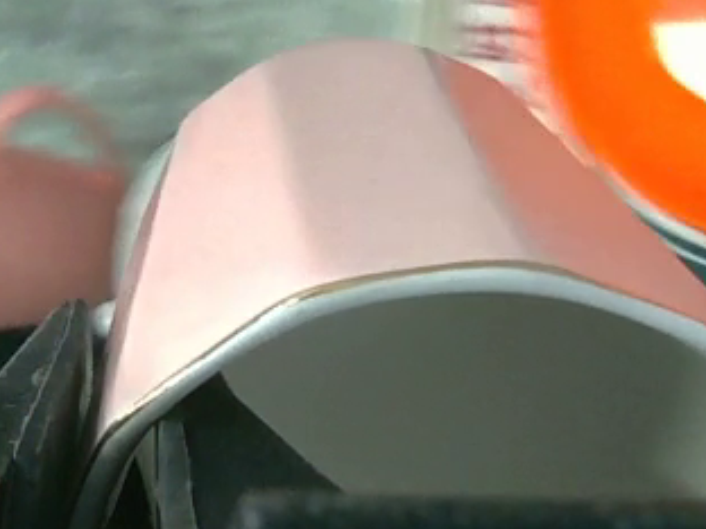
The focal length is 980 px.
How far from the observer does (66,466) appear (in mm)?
105

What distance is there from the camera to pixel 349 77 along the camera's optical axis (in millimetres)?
152

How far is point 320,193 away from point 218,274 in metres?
0.02

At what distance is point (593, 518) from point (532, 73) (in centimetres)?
27.4

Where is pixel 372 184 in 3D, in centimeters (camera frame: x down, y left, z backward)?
(-0.9, -0.2, -11.3)

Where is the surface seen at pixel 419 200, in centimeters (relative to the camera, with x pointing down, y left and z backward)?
(-0.7, -0.7, -11.0)

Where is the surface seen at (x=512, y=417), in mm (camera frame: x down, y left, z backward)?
(23, -23, -155)

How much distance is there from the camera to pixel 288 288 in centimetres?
9.6

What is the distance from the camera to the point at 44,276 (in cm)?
38.5

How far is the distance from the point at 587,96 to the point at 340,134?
166 mm

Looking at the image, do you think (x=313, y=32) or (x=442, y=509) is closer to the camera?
(x=442, y=509)

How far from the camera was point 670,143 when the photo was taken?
27.3 cm

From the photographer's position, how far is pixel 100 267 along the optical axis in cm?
41.1

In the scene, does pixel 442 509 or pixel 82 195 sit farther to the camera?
pixel 82 195

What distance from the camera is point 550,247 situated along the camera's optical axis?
104 millimetres

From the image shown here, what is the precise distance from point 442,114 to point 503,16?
0.591 ft

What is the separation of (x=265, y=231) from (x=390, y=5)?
0.897 ft

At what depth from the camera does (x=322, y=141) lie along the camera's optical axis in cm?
12.8

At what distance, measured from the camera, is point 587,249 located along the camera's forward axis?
10.7cm

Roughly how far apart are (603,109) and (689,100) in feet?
0.07
